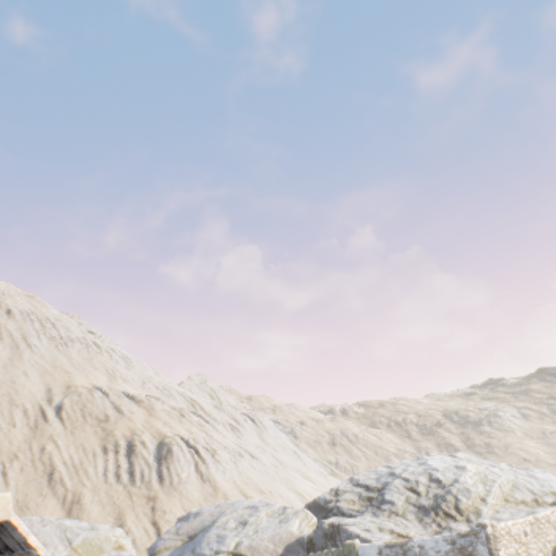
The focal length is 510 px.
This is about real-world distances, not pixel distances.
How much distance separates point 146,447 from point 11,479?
12516 millimetres

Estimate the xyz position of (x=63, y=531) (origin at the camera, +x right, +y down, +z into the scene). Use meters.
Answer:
(-11.27, 13.84, 28.23)

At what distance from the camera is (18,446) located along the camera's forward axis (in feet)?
178

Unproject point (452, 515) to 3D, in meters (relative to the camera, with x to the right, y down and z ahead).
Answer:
(9.83, 13.37, 26.52)

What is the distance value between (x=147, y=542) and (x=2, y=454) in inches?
756

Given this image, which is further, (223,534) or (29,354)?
(29,354)

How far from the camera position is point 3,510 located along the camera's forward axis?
653 cm

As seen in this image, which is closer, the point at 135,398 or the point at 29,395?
the point at 29,395

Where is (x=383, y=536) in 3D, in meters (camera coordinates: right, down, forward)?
(5.30, 12.87, 23.89)

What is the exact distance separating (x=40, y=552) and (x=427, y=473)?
1155 inches

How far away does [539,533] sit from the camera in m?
21.2

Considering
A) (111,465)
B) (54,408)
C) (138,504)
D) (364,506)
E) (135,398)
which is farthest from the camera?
(135,398)

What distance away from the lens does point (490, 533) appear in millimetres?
19553

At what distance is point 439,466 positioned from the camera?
107 feet

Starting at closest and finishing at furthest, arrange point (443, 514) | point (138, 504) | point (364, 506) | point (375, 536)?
point (375, 536) → point (443, 514) → point (364, 506) → point (138, 504)

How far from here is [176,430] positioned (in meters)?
63.0

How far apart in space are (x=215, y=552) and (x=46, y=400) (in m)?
46.5

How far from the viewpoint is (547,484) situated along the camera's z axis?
31.2 m

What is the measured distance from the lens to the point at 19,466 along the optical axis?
51103mm

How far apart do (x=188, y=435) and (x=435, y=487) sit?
38824 millimetres

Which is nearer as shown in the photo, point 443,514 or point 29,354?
point 443,514

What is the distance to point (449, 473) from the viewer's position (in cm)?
3135

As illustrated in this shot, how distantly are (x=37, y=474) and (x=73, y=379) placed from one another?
23158 millimetres
